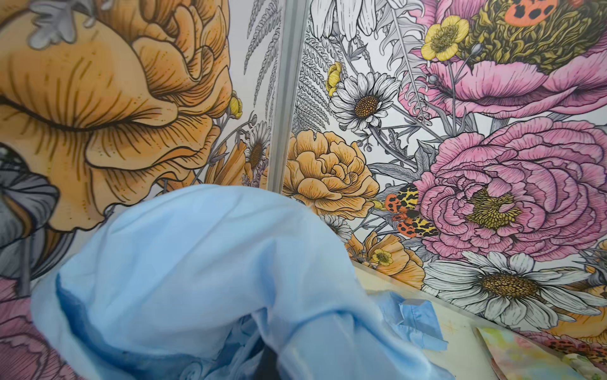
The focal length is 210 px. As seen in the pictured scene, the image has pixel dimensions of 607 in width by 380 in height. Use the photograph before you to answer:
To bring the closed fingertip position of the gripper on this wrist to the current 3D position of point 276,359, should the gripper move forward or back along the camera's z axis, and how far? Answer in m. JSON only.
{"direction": "back", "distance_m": 0.034}

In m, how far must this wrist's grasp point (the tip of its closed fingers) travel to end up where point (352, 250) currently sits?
0.617

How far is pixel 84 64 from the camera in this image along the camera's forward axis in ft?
0.473

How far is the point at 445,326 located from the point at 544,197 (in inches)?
14.48

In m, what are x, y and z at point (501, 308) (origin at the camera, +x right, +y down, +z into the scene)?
(0.550, 0.313, 0.569)

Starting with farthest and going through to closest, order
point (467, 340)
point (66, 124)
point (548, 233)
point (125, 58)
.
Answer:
point (467, 340) > point (548, 233) > point (125, 58) > point (66, 124)

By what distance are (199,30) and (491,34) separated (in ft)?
1.374

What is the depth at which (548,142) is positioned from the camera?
36.5 centimetres

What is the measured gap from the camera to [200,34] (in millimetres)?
226

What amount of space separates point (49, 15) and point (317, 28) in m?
0.377

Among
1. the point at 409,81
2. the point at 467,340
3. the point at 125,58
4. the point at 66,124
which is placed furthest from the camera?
the point at 467,340

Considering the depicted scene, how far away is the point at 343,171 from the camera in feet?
1.765

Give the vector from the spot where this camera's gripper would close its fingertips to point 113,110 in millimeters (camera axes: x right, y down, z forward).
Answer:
(-145, -105, 76)

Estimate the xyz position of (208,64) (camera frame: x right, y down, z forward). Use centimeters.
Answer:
(-10.2, -13.0, 25.0)

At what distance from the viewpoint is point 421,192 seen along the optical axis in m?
0.492

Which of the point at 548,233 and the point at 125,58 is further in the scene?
the point at 548,233

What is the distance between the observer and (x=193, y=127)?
0.854ft

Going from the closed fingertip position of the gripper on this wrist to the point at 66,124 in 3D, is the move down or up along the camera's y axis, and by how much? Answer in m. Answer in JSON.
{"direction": "up", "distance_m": 0.088}

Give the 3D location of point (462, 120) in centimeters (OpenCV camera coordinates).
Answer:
(30.9, -10.8, 39.4)

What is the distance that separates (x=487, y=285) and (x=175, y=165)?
2.469 ft

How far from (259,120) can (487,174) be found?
0.466 metres

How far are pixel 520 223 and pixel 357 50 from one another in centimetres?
47.7

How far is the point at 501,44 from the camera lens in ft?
1.074

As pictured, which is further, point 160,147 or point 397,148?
point 397,148

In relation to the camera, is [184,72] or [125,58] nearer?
[125,58]

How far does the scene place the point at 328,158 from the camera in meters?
0.535

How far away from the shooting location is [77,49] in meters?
0.138
